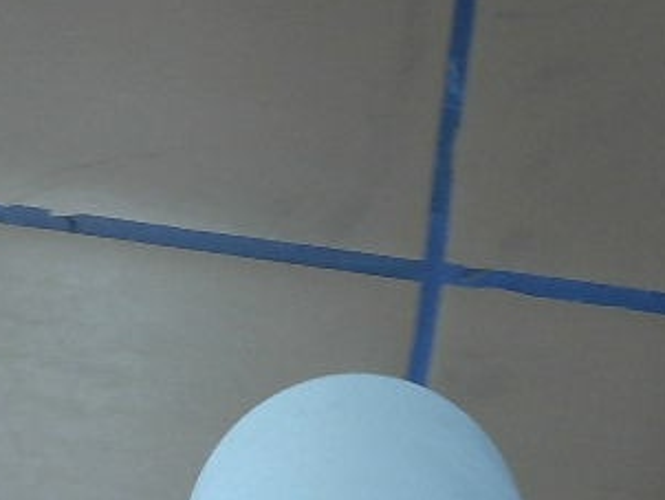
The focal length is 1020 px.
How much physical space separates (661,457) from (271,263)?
0.672 feet

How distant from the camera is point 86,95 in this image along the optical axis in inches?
19.76

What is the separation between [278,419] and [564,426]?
1.059 ft

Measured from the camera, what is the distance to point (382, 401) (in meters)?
0.188

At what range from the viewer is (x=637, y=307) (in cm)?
47.5

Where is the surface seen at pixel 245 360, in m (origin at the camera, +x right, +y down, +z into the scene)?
(-0.043, 0.054, 0.501)

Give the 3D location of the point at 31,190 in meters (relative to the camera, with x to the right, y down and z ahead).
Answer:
(-0.150, -0.030, 0.509)

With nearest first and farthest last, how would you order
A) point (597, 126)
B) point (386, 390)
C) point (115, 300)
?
point (386, 390) → point (597, 126) → point (115, 300)

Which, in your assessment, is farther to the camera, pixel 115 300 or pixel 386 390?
pixel 115 300

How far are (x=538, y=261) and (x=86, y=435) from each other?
24.1 cm

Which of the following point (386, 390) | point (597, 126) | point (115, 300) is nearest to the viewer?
point (386, 390)

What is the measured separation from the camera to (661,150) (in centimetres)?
46.9

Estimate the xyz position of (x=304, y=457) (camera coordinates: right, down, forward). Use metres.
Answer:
(-0.005, 0.035, 0.169)

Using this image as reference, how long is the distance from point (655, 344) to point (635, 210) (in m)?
0.062

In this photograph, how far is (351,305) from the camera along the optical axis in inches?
19.38

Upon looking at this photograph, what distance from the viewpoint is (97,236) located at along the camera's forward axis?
1.662 ft

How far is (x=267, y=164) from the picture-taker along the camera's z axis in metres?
0.493

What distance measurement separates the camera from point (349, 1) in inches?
18.99

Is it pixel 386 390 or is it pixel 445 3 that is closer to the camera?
pixel 386 390

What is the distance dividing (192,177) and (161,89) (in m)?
0.044

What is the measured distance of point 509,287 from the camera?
0.482 m

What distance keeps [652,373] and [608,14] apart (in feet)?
0.536

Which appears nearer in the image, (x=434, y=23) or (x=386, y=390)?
(x=386, y=390)
